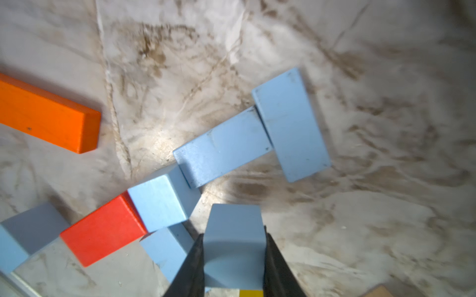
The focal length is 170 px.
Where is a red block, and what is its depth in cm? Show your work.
Position in the image: (103, 231)
Opposite edges: (92, 212), (116, 250)
Span in pixels = √((116 − 92)² + (250 − 212)²) = 45 px
Actual span ≈ 2.8 cm
Depth = focal length × actual span ÷ span in pixels = 170 × 2.8 ÷ 45 = 10.6 cm
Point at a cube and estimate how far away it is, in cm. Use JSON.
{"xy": [159, 203], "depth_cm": 10.1}
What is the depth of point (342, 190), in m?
0.120
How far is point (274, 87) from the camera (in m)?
0.097
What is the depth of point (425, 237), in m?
0.122
